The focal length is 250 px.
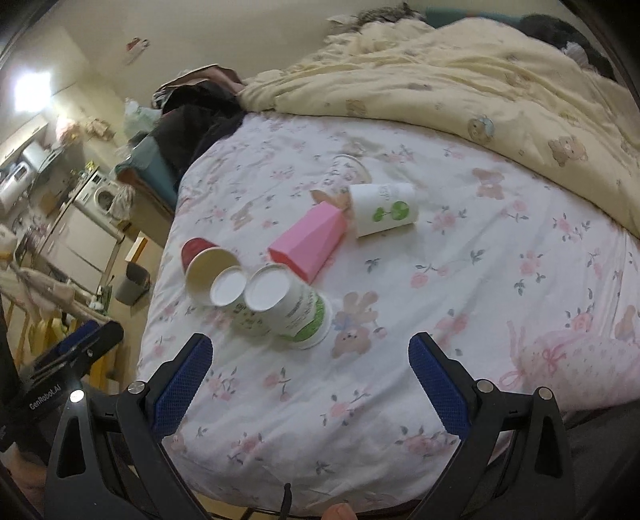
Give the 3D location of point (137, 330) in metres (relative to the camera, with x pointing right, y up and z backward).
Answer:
(-1.076, -0.397, -1.218)

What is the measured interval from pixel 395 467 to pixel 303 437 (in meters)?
0.091

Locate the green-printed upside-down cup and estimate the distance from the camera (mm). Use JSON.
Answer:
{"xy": [292, 307], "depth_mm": 222}

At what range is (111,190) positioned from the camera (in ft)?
6.954

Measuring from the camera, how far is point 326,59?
87.6cm

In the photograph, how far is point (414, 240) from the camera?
284 mm

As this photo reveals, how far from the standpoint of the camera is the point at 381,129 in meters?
0.423

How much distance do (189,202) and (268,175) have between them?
9.23 inches

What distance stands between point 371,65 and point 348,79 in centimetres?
21.1

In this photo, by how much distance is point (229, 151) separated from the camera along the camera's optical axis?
2.129ft

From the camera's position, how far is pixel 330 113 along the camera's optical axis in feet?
1.735

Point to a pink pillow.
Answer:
(580, 359)

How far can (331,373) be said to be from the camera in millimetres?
234

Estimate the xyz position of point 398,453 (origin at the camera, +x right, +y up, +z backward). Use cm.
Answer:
(7.6, -16.1, -15.6)

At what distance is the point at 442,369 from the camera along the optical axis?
78 mm

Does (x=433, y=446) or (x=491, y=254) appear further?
(x=491, y=254)

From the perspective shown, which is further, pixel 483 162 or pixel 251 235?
pixel 251 235

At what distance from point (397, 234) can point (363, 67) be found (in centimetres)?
62.8

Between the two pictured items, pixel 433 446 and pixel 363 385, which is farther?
pixel 363 385
